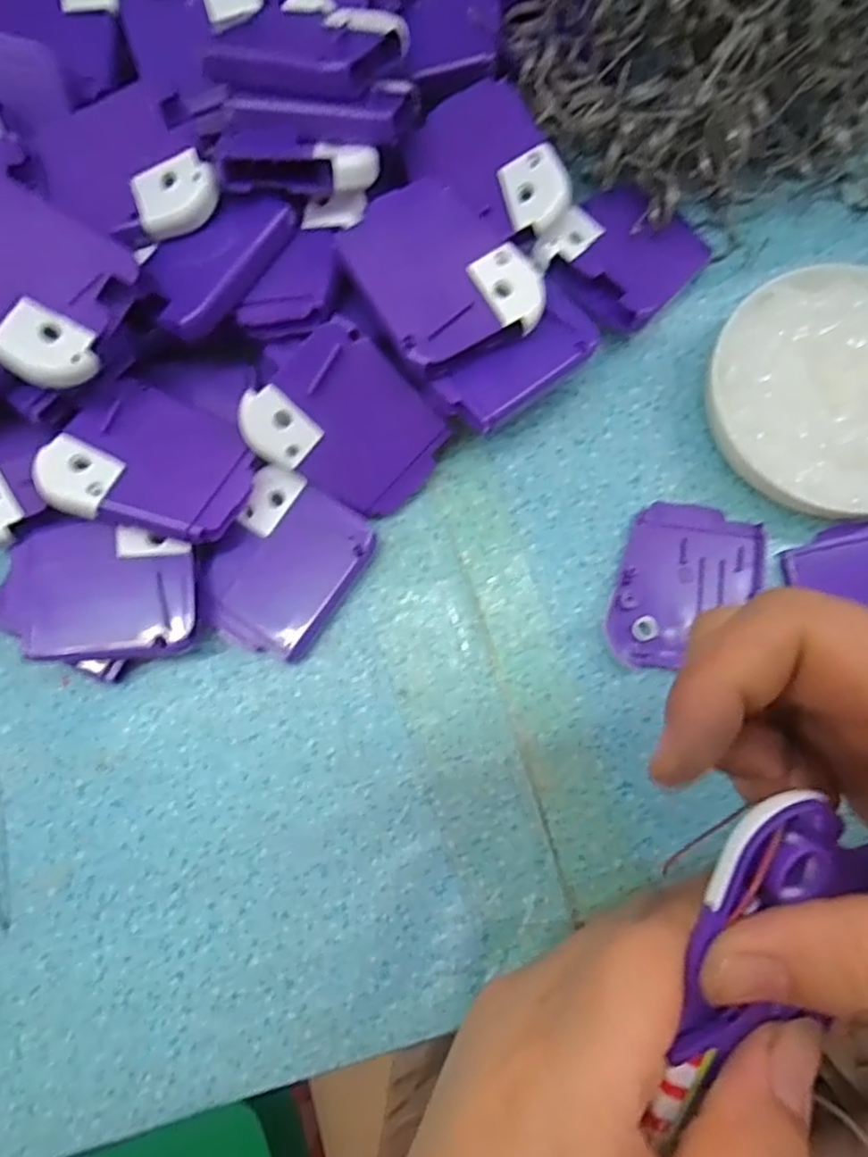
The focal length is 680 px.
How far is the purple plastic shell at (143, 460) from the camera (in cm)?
22.7
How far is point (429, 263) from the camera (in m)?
0.224
